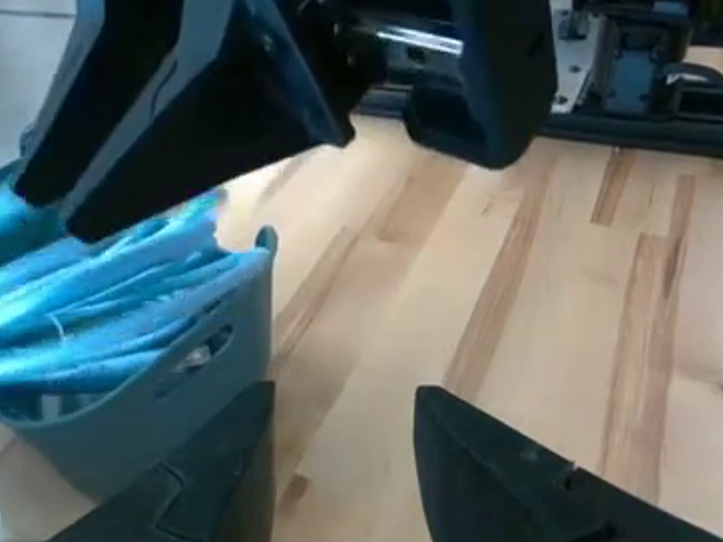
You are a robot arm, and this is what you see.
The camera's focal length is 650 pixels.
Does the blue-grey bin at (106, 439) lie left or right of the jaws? left
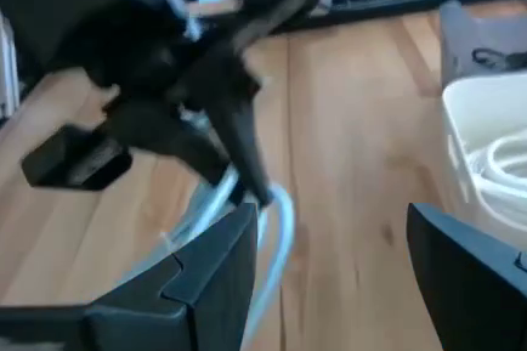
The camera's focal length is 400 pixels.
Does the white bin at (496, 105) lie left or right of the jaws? right
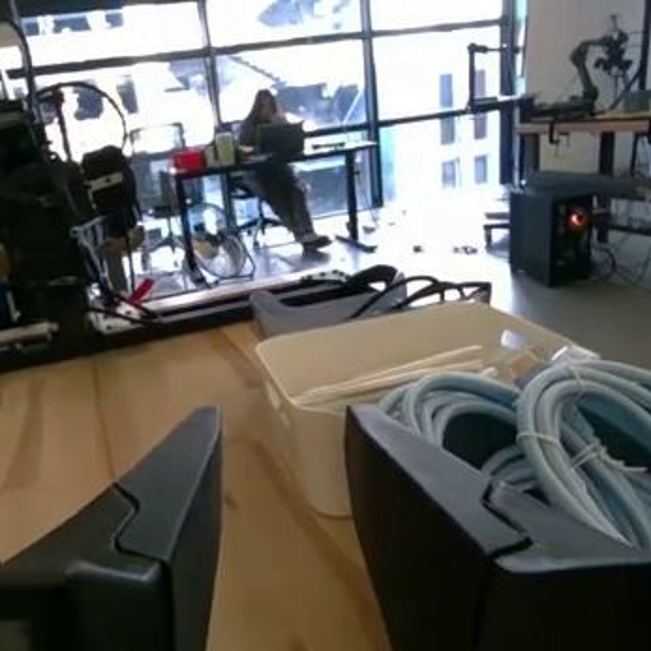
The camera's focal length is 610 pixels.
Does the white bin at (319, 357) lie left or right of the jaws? right
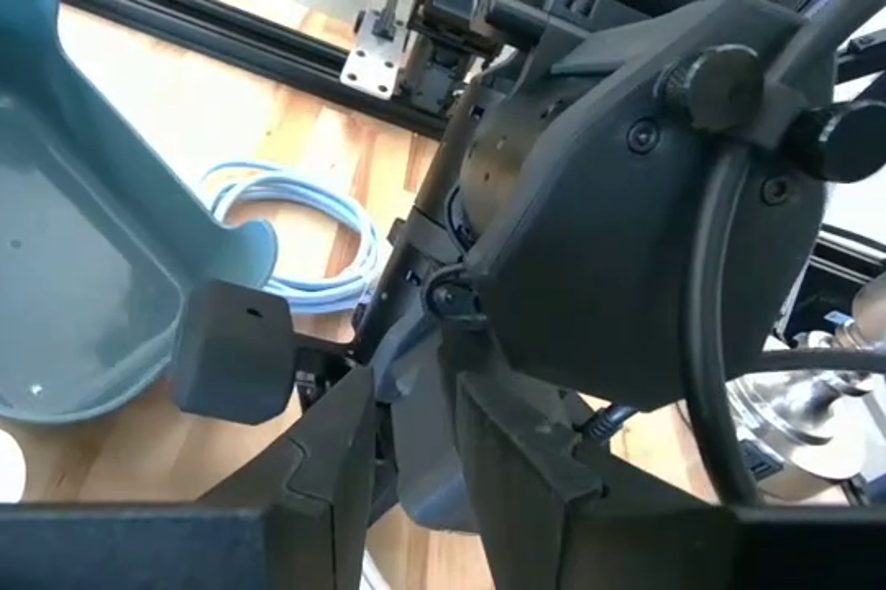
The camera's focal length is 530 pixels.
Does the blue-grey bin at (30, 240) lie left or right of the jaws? left
